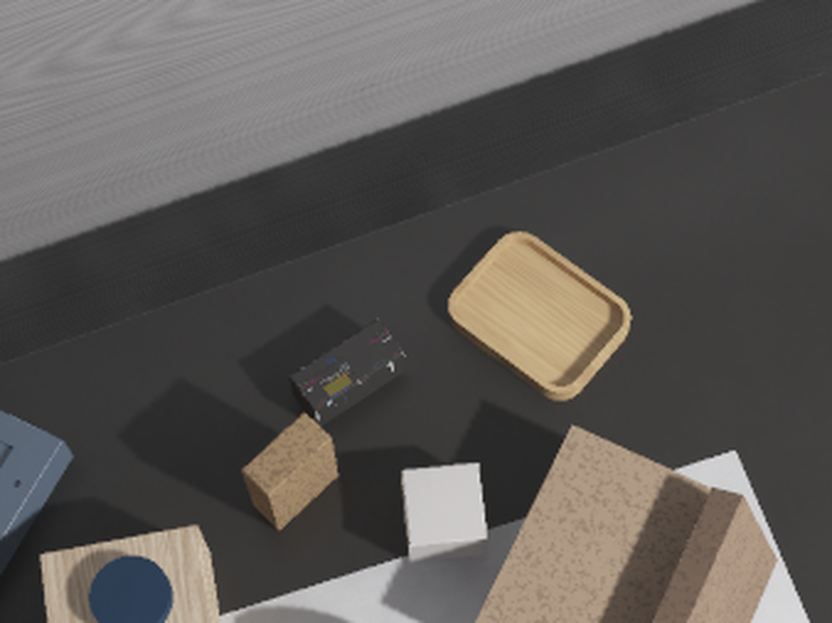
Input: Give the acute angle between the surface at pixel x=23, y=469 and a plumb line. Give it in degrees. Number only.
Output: 89
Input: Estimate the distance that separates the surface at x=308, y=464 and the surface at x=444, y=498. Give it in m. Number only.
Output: 0.074
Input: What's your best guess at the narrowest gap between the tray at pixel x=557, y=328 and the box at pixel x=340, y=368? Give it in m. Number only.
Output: 0.038
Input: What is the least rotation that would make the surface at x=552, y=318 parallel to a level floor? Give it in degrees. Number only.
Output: 0
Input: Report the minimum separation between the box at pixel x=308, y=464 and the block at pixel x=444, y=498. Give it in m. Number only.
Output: 0.036
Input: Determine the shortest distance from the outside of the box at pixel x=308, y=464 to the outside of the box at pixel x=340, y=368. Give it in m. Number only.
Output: 0.014
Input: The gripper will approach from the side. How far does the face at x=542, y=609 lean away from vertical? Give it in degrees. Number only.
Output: 90
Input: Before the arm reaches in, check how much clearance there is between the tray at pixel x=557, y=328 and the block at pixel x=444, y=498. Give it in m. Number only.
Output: 0.064
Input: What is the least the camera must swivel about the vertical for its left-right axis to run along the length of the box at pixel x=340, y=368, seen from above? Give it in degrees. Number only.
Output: 35
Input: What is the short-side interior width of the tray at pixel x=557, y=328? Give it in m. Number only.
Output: 0.064
